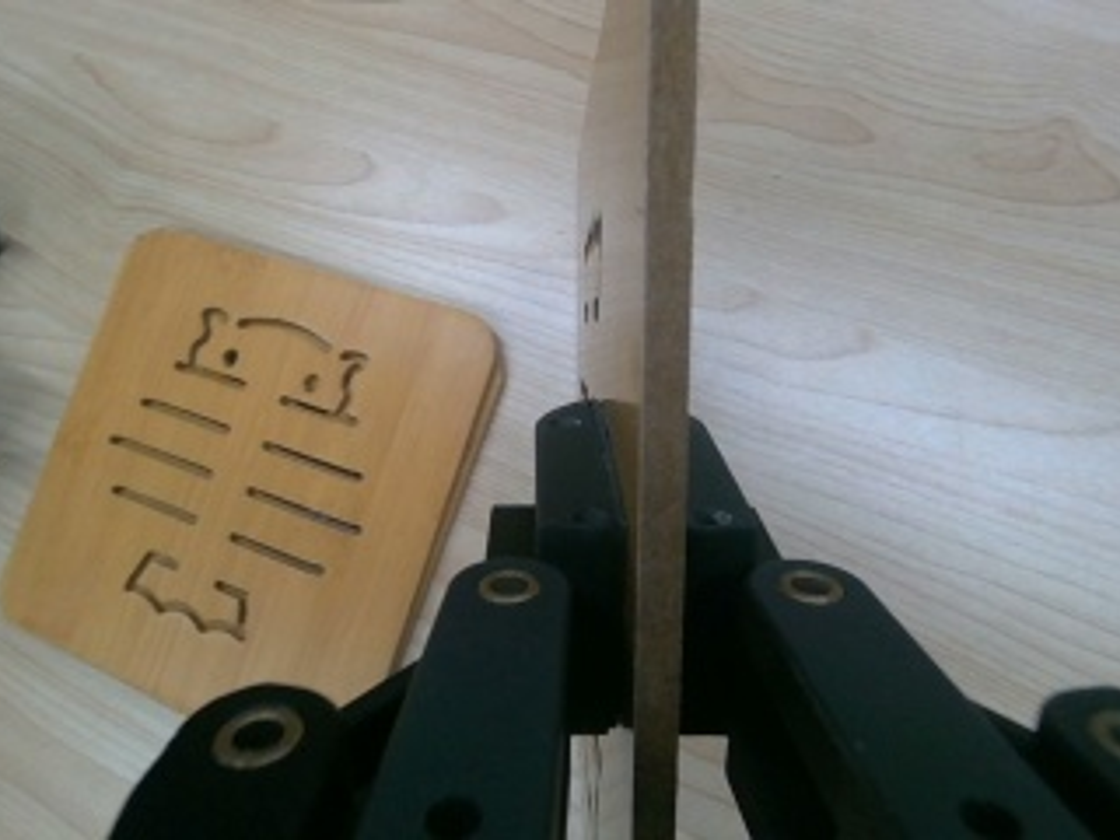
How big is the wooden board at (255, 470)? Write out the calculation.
Actual span ~ 13.9 cm
Edge pixels: (168, 700), (330, 275)
Apparent span = sqrt((330 - 168)**2 + (700 - 275)**2) = 455 px
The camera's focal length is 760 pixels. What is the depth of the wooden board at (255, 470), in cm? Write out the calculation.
Distance from the camera = focal length * actual span / apparent span = 760 * 13.9 / 455 = 23.2 cm
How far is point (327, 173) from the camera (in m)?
0.26
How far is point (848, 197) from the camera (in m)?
0.22
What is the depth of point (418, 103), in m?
0.26
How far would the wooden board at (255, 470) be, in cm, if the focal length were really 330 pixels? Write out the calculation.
Distance from the camera = focal length * actual span / apparent span = 330 * 13.9 / 455 = 10.1 cm
